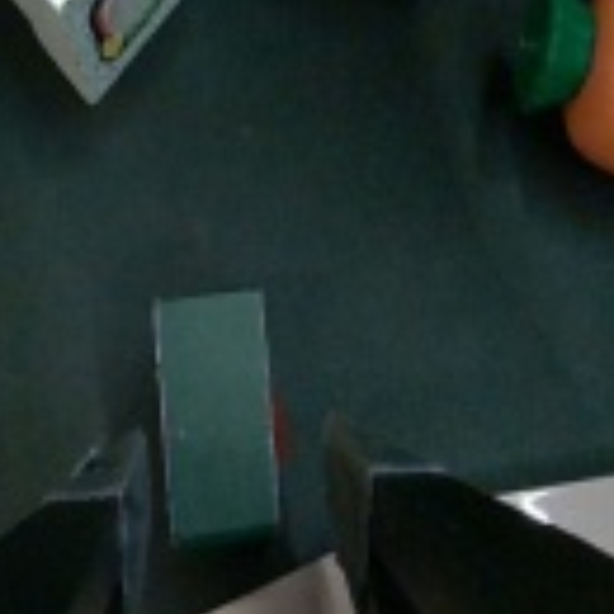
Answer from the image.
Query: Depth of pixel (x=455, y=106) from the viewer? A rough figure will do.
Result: Around 0.20 metres
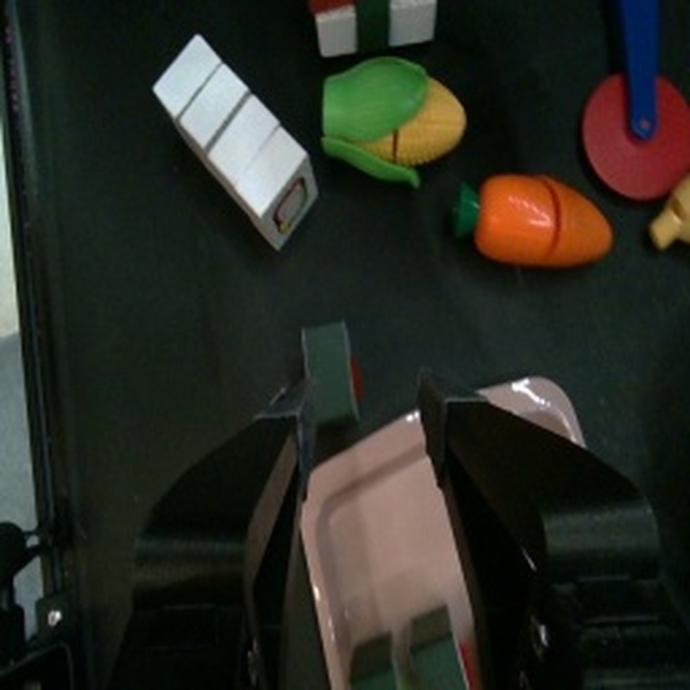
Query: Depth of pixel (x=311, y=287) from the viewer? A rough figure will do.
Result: Around 0.25 metres
